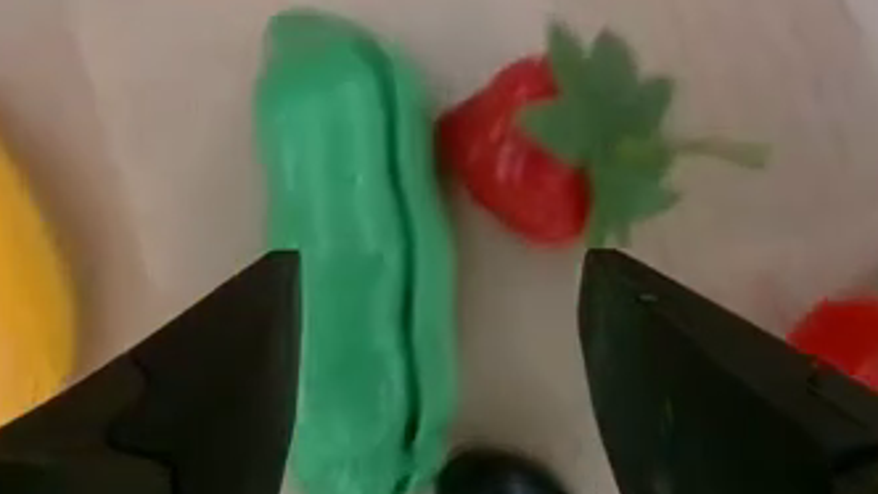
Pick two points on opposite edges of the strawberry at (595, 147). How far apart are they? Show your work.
Real size: about 3.5 cm
Edge pixels: (526, 238), (650, 77)
Apparent size = sqrt((650 - 526)^2 + (238 - 77)^2) = 203 px
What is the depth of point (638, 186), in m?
0.135
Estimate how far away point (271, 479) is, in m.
0.087
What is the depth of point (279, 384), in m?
0.089
